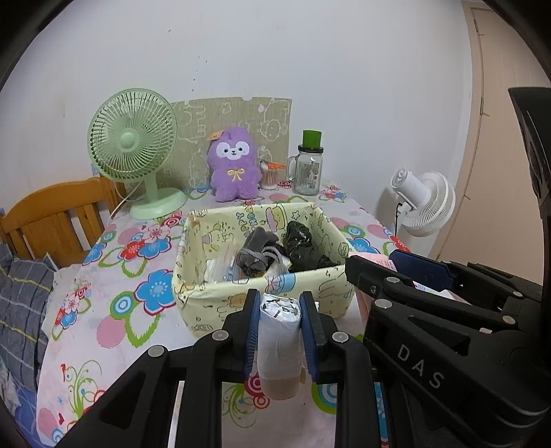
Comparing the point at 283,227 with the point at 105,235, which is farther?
the point at 105,235

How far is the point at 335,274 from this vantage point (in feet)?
0.665

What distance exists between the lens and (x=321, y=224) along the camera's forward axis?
297 millimetres

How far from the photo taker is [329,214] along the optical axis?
0.511 meters

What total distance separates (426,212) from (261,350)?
0.818 meters

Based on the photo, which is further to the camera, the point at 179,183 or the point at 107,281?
the point at 179,183

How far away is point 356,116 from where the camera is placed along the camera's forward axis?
630 mm

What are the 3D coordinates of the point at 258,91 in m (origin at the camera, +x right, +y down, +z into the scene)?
(-0.058, -0.448, 0.522)

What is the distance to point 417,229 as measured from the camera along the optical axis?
0.689 m

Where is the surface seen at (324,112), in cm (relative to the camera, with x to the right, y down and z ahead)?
(15.7, -42.8, 60.4)

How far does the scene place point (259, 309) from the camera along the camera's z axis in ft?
0.337

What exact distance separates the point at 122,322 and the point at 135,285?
74mm

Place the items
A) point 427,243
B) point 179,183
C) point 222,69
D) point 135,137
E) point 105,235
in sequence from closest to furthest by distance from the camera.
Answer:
point 135,137 → point 105,235 → point 222,69 → point 179,183 → point 427,243

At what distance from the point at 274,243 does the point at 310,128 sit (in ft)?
1.755

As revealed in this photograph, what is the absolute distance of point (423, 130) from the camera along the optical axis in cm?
71.0

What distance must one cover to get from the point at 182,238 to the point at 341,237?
191 millimetres

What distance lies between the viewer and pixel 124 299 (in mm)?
261

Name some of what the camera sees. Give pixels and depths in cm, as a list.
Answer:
- fabric basket (220, 303): 18.7 cm
- white plastic roll (279, 336): 9.5 cm
